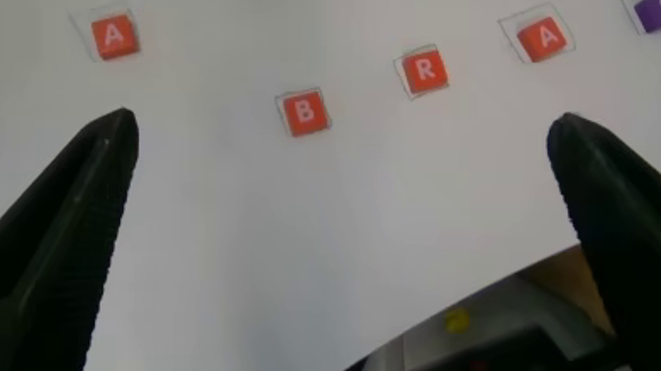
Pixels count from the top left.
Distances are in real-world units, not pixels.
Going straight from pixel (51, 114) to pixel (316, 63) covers 22.5 centimetres.
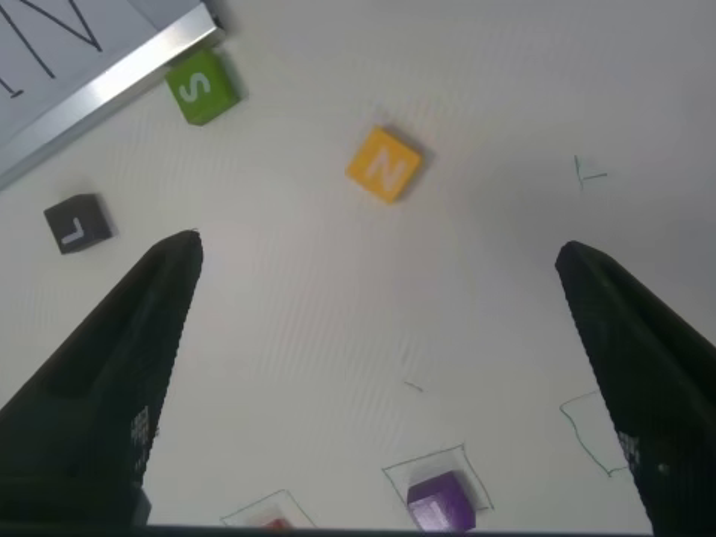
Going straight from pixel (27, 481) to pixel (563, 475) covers 28.2 centimetres.
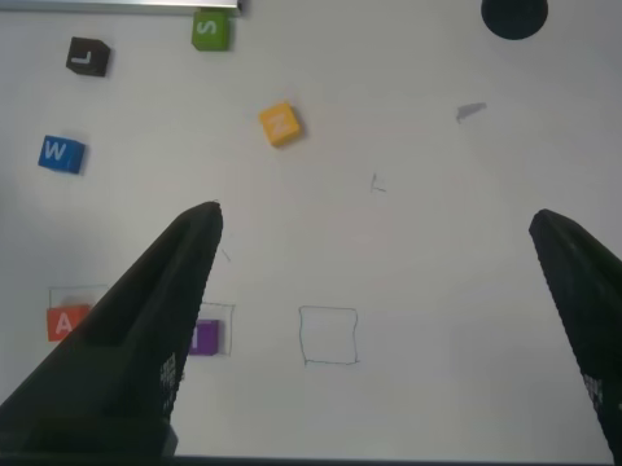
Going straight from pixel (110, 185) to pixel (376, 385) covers 30.1 centimetres.
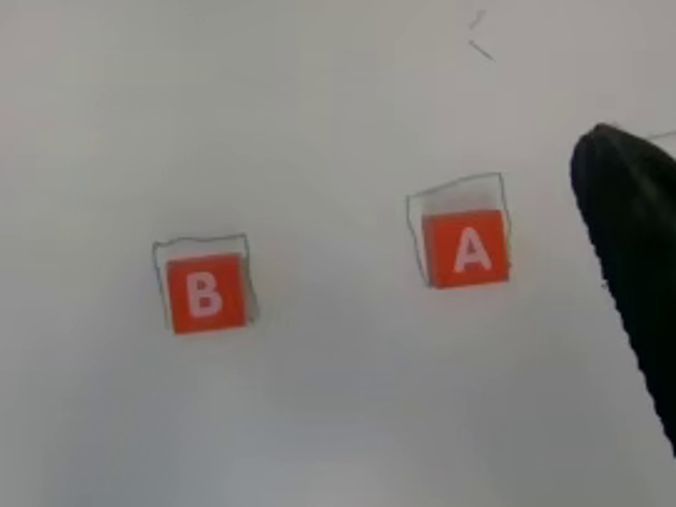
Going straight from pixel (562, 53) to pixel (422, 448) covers 17.8 centimetres.
